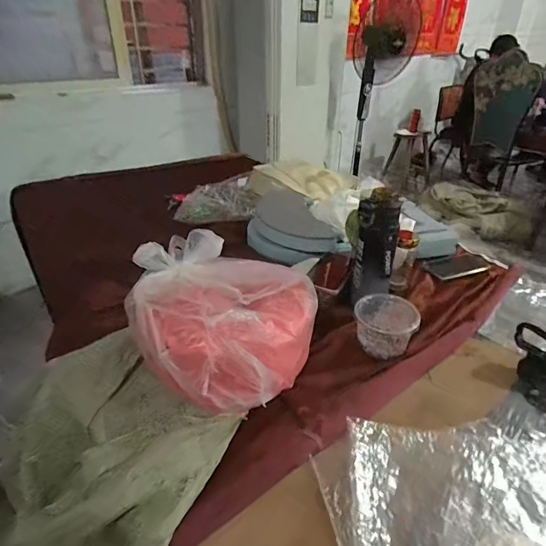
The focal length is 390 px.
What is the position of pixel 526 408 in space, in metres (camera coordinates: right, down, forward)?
(0.399, 0.212, 0.618)

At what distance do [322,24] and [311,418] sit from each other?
1.942 metres

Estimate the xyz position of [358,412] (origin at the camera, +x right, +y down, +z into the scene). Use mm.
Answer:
(133, 218, 613)

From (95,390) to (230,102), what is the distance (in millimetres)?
1865

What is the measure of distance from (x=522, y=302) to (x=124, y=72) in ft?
6.988

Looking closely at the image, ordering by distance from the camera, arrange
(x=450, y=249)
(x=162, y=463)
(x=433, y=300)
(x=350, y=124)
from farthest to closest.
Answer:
(x=350, y=124)
(x=450, y=249)
(x=433, y=300)
(x=162, y=463)

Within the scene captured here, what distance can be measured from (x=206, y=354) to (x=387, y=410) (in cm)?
30.2

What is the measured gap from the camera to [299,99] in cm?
203.0

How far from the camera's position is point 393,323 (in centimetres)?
70.5

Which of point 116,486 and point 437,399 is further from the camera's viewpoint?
point 437,399

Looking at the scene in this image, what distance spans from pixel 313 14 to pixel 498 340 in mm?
1768

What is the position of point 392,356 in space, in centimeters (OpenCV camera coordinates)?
(21.3, 14.9, 70.1)

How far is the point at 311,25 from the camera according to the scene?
1.864 metres

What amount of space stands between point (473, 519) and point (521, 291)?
21.87 inches

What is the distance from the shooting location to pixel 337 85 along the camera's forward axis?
2282mm

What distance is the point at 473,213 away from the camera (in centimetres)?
225.3

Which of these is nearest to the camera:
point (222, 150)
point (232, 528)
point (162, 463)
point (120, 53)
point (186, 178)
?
point (232, 528)

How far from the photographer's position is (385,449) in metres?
0.552

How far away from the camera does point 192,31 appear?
202.8 centimetres

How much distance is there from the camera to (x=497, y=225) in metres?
2.222

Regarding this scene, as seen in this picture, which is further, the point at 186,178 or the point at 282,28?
the point at 282,28

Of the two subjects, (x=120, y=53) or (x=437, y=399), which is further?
(x=120, y=53)

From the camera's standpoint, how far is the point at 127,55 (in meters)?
2.041
